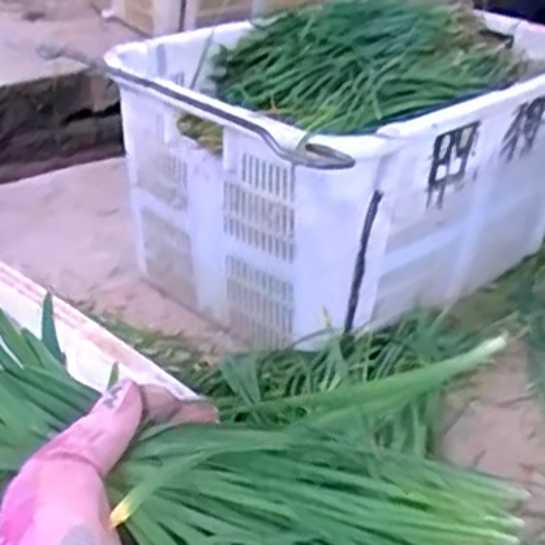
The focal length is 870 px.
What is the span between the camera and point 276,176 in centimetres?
101.5

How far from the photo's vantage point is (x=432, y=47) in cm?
132.2

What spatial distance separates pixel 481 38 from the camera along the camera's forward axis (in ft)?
4.654

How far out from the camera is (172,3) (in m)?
2.102

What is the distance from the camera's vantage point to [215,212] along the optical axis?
3.709 feet

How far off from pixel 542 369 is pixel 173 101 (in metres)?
0.636

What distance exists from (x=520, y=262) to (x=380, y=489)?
1.114 metres

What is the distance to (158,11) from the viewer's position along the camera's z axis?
211.3 cm

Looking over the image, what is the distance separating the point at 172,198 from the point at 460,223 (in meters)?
0.396

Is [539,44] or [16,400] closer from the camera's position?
[16,400]

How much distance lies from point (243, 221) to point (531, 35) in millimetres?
623

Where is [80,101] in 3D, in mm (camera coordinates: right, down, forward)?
(-441, -391, 1979)

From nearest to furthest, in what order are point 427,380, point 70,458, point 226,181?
1. point 70,458
2. point 427,380
3. point 226,181

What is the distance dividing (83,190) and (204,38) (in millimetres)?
481

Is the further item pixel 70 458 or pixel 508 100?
pixel 508 100

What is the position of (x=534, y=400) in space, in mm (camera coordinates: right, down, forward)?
(353, 174, 1188)

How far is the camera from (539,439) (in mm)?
1107

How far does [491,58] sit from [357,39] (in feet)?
0.790

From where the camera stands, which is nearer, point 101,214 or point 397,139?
point 397,139

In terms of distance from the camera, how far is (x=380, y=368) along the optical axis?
109.8 cm

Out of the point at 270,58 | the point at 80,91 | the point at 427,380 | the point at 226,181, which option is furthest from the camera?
the point at 80,91

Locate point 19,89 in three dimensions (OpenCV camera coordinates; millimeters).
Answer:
(-547, -395, 1859)

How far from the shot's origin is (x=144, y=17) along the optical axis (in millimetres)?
2171
